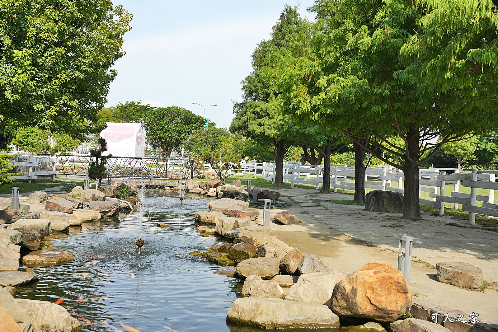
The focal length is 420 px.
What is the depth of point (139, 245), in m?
10.016
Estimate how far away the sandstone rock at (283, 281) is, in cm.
752.0
